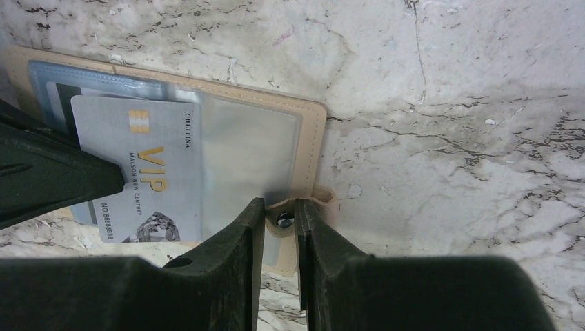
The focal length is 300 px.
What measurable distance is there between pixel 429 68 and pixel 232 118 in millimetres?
86

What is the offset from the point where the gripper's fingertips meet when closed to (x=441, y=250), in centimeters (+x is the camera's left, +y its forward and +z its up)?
(-8.2, 0.3, -2.4)

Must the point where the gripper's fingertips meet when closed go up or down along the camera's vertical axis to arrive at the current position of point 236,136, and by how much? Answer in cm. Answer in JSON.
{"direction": "up", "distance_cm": 3.3}

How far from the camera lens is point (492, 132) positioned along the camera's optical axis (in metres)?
0.122

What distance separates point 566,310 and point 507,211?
0.071m

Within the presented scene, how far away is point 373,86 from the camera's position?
123 millimetres

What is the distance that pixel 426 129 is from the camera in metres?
0.126

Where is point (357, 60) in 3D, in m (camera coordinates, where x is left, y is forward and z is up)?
(-0.025, 0.120, 0.043)

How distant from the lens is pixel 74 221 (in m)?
0.200

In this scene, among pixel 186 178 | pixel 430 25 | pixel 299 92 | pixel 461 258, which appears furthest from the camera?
pixel 186 178

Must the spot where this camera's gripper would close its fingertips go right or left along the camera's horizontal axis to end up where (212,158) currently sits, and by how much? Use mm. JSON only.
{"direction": "left", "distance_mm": 35}

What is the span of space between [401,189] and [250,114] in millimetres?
79

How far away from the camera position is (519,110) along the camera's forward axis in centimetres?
11.6

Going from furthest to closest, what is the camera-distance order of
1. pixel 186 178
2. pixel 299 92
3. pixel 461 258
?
pixel 186 178, pixel 299 92, pixel 461 258

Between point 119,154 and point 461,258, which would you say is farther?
point 119,154

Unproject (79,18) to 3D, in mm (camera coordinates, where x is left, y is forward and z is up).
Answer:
(99, 136, 68)

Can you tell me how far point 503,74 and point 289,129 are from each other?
0.286 feet

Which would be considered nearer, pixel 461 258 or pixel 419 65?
pixel 461 258

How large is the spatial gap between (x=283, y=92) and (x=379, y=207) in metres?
0.072

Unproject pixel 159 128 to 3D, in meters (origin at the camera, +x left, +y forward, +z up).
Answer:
(0.065, 0.141, 0.019)

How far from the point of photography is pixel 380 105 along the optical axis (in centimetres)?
12.6

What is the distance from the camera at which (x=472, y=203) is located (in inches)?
5.39

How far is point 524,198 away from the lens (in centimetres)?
13.1

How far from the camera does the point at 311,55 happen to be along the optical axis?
123 millimetres

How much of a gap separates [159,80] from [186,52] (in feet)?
0.064

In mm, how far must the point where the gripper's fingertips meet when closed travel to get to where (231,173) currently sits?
30

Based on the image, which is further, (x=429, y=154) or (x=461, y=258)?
(x=429, y=154)
